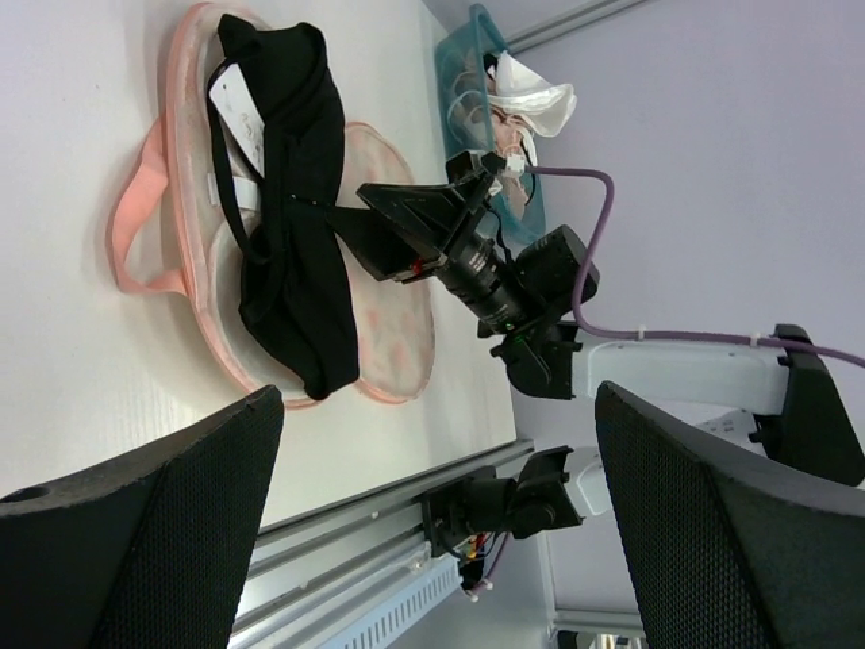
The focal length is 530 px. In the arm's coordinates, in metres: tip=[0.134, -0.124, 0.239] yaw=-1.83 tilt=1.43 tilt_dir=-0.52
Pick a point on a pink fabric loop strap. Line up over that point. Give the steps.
Pink fabric loop strap: pixel (139, 202)
Where the gripper would land: (6, 457)
Offset right in the picture ≈ 0.022 m
Offset up in the picture ≈ 0.155 m
Picture right, in the arm's axes = (cos(yaw), sin(yaw)) = (cos(-1.83), sin(-1.83)) = (-0.256, -0.967)
Picture up, in the arm's axes = (-sin(yaw), cos(yaw)) = (0.967, -0.256)
Move = offset right × picture right + offset up × picture up = 0.022 × (-0.256, -0.967) + 0.155 × (0.967, -0.256) = (0.144, -0.061) m
New position = tip + move = (0.134, -0.124) + (0.144, -0.061) = (0.278, -0.185) m
Length of the move = √(0.144² + (-0.061)²) = 0.156 m
Already lined up (within 0.02 m)? 0.156 ≥ 0.02, so no
